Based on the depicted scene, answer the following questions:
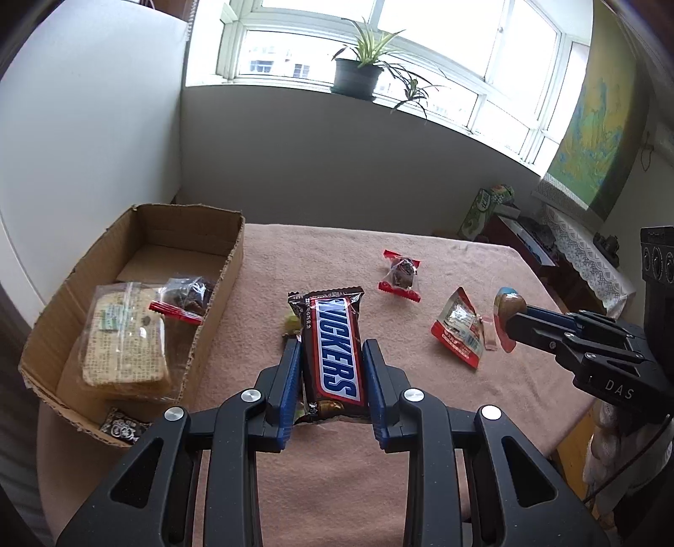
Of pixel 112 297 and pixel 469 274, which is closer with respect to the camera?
pixel 112 297

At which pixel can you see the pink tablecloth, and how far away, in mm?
[464,261], 427 mm

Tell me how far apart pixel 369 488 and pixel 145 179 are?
2.067 feet

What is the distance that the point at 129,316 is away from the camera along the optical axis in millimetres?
170

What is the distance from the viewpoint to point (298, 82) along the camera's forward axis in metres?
1.099

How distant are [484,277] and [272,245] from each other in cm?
36.3

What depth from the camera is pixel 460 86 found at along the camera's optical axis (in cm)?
122.2

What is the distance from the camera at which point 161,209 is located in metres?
0.264

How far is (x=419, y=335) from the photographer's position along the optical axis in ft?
0.936

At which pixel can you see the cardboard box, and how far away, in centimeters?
(219, 290), 20.3 centimeters

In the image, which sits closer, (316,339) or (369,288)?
(316,339)

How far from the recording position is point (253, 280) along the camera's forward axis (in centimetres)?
29.2

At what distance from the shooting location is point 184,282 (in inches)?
8.29

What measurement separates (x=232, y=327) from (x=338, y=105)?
67.8 cm

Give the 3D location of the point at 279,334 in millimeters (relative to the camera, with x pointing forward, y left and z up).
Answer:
(249, 53, -55)

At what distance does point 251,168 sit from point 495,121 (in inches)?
72.67

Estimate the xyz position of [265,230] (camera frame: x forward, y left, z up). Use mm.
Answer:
(363, 97, 71)

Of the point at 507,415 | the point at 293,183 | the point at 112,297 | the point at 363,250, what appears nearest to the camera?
the point at 112,297

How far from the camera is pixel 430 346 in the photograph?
0.275m
